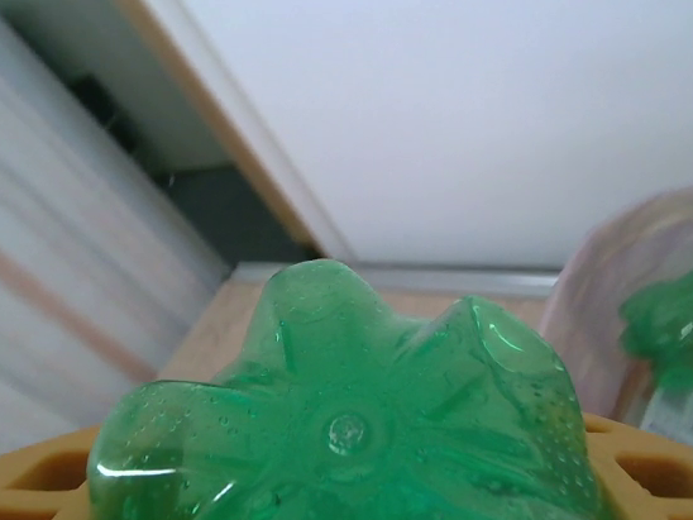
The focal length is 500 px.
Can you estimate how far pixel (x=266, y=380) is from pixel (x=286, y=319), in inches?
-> 0.5 in
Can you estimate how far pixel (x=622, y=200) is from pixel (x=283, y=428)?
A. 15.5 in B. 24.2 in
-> B. 24.2 in
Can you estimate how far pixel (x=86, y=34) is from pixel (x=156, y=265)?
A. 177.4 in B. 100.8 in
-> B. 100.8 in
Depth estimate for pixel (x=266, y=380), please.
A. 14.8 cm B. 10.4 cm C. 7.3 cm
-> C. 7.3 cm
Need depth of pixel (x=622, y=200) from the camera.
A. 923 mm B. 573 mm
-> B. 573 mm
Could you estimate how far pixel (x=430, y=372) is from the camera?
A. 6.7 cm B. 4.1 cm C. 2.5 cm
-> A. 6.7 cm
